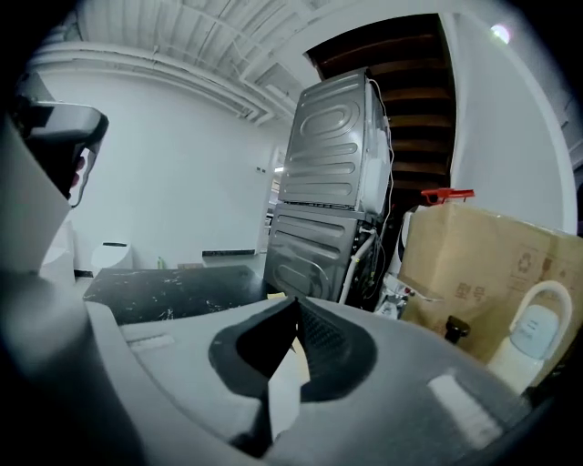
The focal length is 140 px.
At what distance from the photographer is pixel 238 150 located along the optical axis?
6.289ft

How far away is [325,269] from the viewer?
0.59 metres

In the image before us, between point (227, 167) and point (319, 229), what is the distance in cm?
193.4

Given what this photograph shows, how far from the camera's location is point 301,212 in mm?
698

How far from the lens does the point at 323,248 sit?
0.60 meters

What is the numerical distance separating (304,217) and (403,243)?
869 millimetres

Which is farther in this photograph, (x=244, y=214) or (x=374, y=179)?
(x=244, y=214)

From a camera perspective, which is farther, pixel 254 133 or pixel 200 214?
pixel 254 133

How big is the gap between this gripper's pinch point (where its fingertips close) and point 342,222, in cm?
49.9

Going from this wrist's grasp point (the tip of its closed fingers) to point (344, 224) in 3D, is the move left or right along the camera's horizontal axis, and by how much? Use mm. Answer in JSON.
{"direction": "right", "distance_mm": 213}

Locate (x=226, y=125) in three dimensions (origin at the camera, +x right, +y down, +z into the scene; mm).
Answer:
(-1032, -1594, 1669)

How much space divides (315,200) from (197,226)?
6.087ft

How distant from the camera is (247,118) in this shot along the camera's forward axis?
1822 mm

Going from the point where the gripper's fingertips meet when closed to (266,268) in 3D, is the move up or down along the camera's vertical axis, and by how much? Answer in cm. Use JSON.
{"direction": "down", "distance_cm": 19.8}

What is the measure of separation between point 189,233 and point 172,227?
0.25m

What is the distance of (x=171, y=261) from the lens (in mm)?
1535

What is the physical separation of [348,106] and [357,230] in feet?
2.06

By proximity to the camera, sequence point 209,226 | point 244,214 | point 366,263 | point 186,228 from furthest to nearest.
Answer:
point 244,214, point 209,226, point 186,228, point 366,263

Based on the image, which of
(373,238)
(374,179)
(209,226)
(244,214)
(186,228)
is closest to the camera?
(374,179)

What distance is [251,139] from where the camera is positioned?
202.1 cm

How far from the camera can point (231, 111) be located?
1647 mm

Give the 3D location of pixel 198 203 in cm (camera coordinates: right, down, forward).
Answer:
(-135.5, -37.4, 169.5)

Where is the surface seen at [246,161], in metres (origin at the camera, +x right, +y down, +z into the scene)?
(-0.786, -1.123, 2.058)

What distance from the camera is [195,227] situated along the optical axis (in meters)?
1.73

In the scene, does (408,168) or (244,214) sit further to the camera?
(244,214)

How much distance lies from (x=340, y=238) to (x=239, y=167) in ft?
6.79

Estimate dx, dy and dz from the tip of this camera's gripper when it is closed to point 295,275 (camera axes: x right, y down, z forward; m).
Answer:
(0.013, 0.184, 0.592)
